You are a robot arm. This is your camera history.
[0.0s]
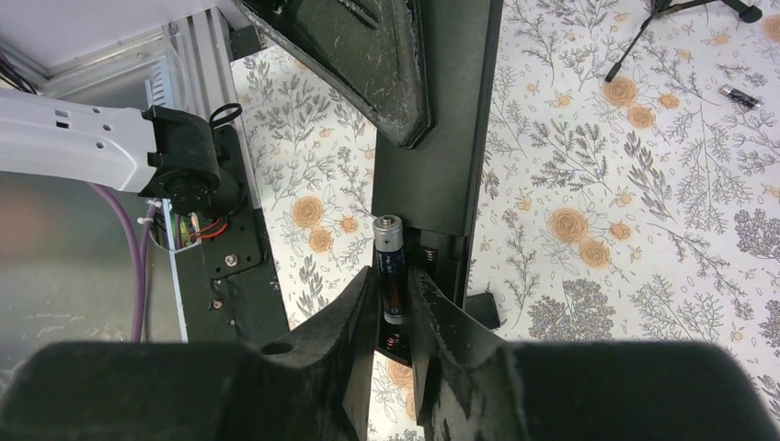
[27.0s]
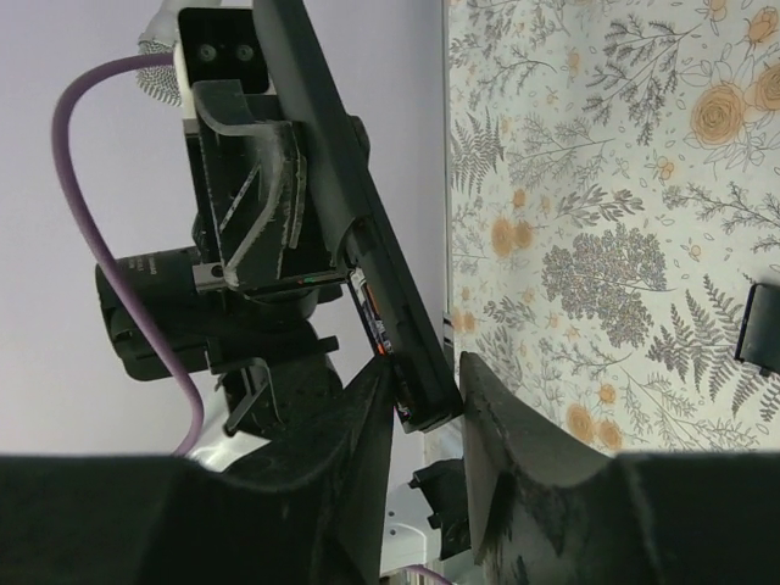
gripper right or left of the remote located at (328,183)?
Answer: Right
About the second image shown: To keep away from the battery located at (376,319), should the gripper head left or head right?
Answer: Right
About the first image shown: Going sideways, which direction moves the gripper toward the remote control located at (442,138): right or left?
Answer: Right
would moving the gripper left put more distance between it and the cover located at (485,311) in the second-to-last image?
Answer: Yes
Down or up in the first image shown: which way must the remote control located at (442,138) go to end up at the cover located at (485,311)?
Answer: Down
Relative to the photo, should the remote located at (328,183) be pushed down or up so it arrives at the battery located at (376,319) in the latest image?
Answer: Down
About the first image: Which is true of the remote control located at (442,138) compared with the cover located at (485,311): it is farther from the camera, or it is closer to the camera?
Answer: Closer
